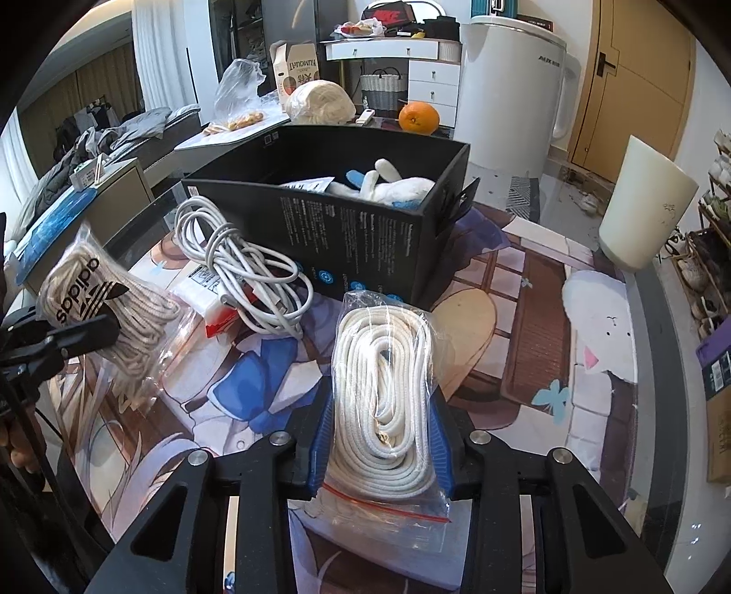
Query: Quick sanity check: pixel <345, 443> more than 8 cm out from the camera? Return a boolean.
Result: true
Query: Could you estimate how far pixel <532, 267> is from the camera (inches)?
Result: approximately 7.7 in
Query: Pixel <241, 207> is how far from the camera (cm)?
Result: approximately 14.4 cm
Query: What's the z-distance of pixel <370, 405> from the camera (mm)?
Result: approximately 110 mm
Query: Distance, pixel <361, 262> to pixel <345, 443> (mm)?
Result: approximately 86 mm
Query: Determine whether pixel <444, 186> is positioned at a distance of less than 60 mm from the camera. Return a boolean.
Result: false
